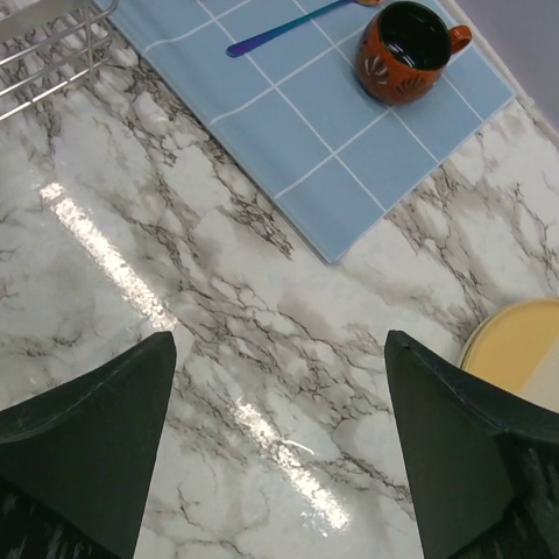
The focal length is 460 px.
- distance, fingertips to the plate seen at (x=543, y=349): 35.7 cm
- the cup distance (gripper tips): 38.9 cm
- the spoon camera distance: 41.5 cm
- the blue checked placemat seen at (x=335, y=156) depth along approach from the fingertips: 27.5 cm
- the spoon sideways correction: left: 4.0 cm
